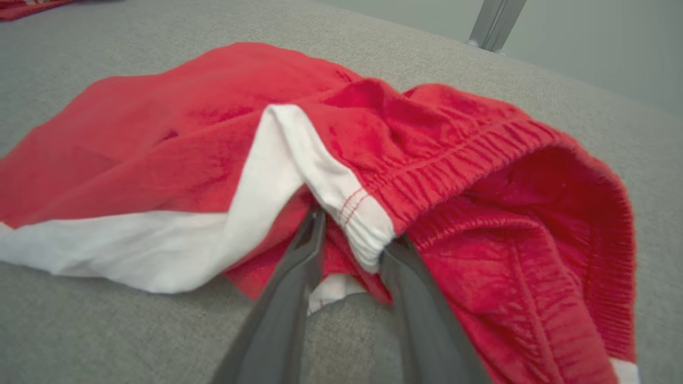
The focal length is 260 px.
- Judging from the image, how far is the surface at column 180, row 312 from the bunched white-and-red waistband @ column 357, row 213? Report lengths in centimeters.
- about 9.4 cm
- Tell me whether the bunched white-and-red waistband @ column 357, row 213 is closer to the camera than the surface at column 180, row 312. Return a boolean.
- true
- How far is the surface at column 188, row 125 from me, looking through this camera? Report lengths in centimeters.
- about 10.1 cm
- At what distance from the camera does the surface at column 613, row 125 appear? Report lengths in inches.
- about 8.3 in
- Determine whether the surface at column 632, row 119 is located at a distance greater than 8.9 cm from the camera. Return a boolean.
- true
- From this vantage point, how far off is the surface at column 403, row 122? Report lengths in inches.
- about 3.9 in
